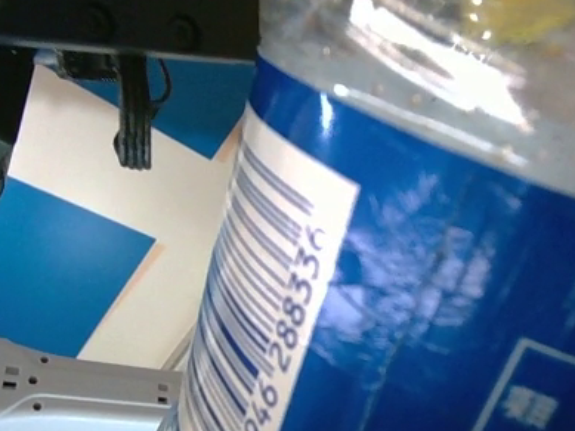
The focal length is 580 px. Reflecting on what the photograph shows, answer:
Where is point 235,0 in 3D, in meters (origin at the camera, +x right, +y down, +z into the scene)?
(-0.009, -0.040, 0.114)

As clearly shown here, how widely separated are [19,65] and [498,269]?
202 mm

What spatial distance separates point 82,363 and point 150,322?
1.206 ft

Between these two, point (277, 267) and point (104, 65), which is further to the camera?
point (104, 65)

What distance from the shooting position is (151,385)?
44.9 cm

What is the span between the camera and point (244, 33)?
115mm

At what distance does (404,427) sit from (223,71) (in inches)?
25.84

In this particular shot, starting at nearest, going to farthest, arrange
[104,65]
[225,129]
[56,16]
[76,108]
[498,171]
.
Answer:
[498,171]
[56,16]
[104,65]
[76,108]
[225,129]

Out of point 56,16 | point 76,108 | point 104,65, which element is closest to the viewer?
point 56,16

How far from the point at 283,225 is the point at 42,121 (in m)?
0.63

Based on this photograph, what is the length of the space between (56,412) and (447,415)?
41.7cm

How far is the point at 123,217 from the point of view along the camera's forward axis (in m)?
0.71

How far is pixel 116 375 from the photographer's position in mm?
442

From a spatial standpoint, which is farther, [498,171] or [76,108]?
[76,108]

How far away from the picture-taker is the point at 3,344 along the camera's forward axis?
414 millimetres

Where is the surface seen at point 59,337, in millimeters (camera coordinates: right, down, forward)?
(-288, 156, 752)

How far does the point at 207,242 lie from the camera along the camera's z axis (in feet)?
2.56

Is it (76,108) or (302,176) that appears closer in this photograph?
(302,176)

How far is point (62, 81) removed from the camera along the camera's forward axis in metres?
0.61

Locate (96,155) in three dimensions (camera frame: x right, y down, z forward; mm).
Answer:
(-207, -64, 661)

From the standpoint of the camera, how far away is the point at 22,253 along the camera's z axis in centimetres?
67.7

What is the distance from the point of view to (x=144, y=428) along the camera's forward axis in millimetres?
433

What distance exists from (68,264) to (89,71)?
0.59m
